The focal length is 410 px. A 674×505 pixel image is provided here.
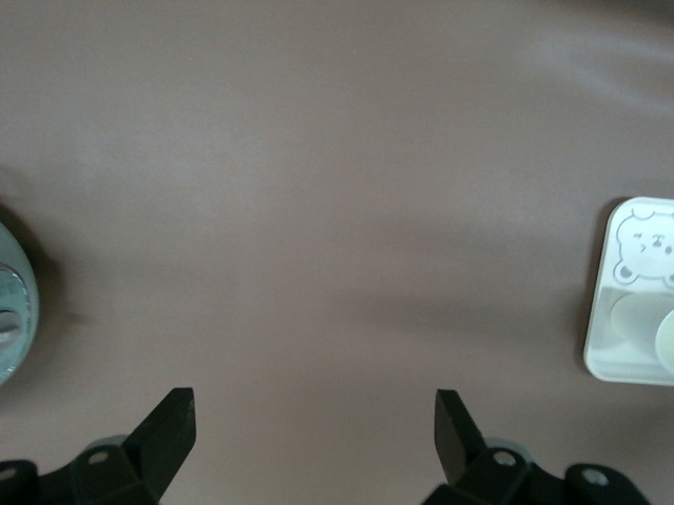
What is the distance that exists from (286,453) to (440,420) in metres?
0.41

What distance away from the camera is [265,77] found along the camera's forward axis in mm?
437

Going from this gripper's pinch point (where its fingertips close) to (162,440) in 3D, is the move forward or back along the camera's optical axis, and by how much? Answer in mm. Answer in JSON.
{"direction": "back", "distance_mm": 39}

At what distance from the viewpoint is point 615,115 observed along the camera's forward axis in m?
0.46

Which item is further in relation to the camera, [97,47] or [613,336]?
[613,336]

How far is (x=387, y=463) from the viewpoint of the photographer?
50.5 cm

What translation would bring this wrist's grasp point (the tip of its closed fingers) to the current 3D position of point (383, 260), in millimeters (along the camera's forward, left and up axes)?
(306, -60, 58)

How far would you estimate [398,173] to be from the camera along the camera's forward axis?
45.7 cm

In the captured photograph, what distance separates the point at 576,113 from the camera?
1.493ft

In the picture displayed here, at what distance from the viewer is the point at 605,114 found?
1.497 ft

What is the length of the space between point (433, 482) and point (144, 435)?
489 mm

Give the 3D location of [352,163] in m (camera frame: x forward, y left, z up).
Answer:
(0.453, -0.013, 0.104)

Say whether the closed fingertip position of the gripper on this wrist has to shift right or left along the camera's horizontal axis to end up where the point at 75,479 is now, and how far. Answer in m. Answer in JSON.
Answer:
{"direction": "left", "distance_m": 0.055}

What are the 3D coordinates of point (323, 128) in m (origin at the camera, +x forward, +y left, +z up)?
(0.447, 0.018, 0.141)

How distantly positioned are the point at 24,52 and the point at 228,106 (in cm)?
21.5

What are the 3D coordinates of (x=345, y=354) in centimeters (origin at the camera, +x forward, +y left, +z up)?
(48.4, -0.7, -11.5)

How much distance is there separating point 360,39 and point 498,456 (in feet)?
1.43

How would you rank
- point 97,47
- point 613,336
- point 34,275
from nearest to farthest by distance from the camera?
point 97,47 → point 34,275 → point 613,336

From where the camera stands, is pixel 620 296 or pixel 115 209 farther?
pixel 620 296

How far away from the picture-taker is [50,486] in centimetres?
10.3

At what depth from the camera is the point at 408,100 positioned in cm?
44.6

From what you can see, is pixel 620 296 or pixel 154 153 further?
pixel 620 296

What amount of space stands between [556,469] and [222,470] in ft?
1.38

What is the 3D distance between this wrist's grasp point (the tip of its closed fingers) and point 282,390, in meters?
0.34

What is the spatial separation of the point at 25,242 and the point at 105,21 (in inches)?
10.04

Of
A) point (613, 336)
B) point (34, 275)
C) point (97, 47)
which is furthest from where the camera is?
point (613, 336)

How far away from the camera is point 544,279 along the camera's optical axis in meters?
0.48
